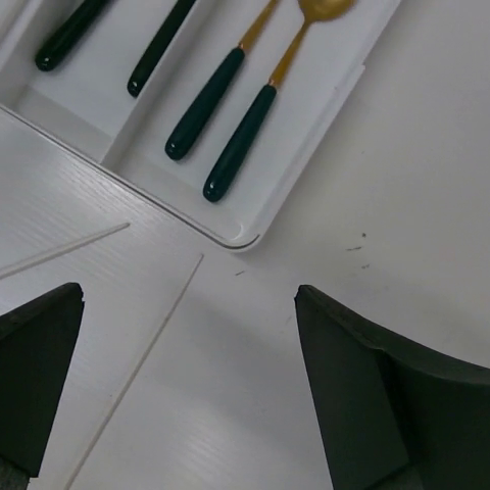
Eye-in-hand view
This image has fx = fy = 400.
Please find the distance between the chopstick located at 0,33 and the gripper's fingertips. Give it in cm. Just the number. 23.5
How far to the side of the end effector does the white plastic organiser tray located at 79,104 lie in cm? left 7.8
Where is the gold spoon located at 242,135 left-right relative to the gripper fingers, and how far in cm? right 3.0
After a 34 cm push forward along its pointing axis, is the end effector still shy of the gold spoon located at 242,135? No.
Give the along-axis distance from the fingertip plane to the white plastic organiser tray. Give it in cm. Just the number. 15.9
